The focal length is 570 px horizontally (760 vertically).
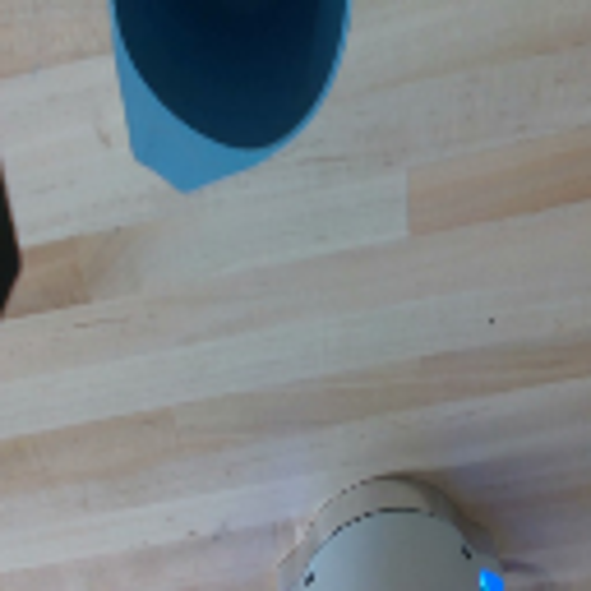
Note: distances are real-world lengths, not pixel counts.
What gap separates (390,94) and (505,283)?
0.124 metres

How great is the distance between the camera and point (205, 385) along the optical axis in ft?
1.275

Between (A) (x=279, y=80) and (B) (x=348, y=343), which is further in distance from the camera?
(B) (x=348, y=343)

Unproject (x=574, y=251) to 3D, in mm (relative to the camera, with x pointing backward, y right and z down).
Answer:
(-347, 168, -19)

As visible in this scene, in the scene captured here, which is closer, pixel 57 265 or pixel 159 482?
pixel 57 265

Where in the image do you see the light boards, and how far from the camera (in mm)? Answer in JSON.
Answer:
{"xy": [302, 302], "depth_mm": 360}

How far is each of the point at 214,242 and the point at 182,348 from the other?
0.067 metres

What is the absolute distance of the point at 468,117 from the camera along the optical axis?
1.007 feet

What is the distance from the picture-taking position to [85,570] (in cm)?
47.8

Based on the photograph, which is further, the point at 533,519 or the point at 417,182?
the point at 533,519

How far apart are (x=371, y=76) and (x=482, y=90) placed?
0.193ft

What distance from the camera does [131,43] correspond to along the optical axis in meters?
0.199

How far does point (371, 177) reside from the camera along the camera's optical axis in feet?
1.055

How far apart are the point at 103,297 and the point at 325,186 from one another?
0.147 metres

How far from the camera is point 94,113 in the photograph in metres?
0.300

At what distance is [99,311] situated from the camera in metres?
0.358

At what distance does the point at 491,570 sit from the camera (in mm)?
451

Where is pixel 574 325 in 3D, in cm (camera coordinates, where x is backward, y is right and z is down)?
(-37.4, 18.1, 1.5)
